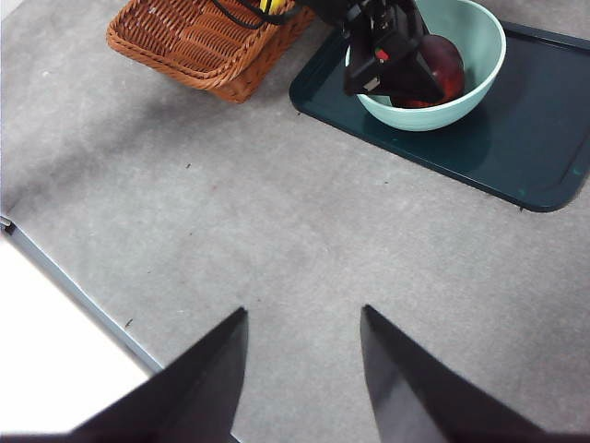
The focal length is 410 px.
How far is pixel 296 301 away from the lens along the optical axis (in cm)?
32.6

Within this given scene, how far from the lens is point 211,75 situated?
0.371 m

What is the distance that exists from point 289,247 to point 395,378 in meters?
0.261

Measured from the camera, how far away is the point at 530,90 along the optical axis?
0.348m

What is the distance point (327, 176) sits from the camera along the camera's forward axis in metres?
0.368

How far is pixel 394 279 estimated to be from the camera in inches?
12.36

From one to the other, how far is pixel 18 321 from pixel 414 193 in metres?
0.376

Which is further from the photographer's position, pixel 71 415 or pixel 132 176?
pixel 132 176

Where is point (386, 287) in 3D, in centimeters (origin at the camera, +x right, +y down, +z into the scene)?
(6.3, 5.1, 31.3)

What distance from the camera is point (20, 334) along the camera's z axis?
38.1 cm

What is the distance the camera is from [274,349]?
1.033 feet

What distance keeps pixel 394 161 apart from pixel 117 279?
270 mm

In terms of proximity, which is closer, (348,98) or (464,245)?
(464,245)

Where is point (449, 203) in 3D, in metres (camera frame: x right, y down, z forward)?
(0.116, -0.013, 0.328)

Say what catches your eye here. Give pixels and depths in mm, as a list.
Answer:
- plum (445, 61): 314 mm
- bowl (474, 93): 295 mm

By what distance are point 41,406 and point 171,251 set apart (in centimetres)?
16.3

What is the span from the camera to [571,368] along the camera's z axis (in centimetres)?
26.0

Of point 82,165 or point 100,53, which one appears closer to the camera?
point 82,165
